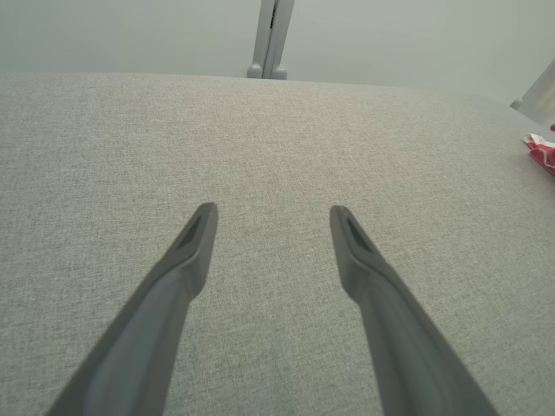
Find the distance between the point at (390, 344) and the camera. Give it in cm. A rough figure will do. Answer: The depth is 6 cm.
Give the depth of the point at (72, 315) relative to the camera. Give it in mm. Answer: Roughly 143 mm.
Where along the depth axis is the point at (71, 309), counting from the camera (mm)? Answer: I'd estimate 144 mm.
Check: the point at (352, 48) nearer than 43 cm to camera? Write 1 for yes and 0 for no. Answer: 0
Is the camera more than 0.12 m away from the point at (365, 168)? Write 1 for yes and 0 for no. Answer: 1
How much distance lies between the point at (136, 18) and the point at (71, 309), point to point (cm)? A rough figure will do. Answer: About 62 cm, straight-line.
